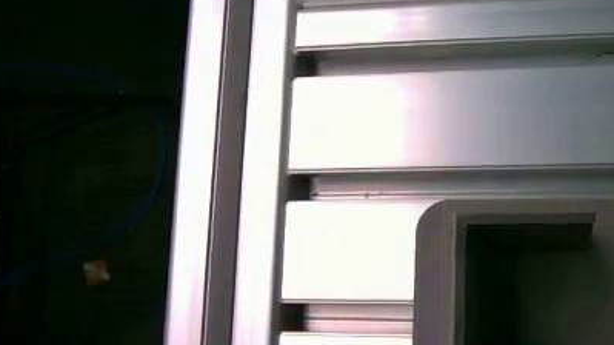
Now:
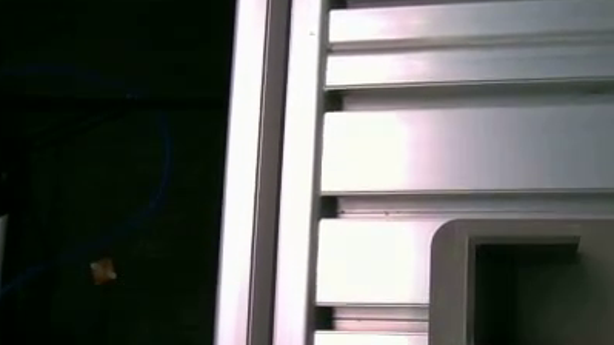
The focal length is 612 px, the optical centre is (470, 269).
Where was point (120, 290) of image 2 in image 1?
[114, 291]
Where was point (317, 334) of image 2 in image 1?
[284, 337]
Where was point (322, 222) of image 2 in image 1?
[290, 205]
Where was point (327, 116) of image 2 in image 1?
[296, 81]
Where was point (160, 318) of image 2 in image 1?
[154, 319]
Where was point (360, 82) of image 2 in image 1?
[336, 42]
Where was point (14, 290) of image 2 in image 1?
[5, 291]
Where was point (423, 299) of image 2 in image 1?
[408, 295]
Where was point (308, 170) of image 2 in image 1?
[274, 144]
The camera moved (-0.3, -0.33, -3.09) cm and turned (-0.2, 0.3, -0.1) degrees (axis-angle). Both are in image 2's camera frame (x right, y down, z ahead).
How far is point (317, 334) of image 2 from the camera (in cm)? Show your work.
In image 1: (284, 337)
Lens distortion: small
Without the rotation = (284, 337) rotated by (0.2, -0.3, 0.1) degrees = (280, 335)
Disparity in x = 280 - 317 = -37 px
Pixels from centre = 280 - 470 = -190 px
Depth = (focal length · move right - pixels from centre · move ahead) / disparity = (612 · (-0.3) - (-190) · (-3.09)) / (-37) = (-183.6 - 587.1) / (-37) = -770.7 / (-37) = 20.8 cm
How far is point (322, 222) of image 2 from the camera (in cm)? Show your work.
In image 1: (290, 205)
Lens distortion: small
Without the rotation = (290, 205) rotated by (0.2, -0.3, 0.1) degrees = (287, 202)
Disparity in x = 287 - 322 = -35 px
Pixels from centre = 287 - 470 = -183 px
Depth = (focal length · move right - pixels from centre · move ahead) / disparity = (612 · (-0.3) - (-183) · (-3.09)) / (-35) = (-183.6 - 565.47) / (-35) = -749.07 / (-35) = 21.4 cm
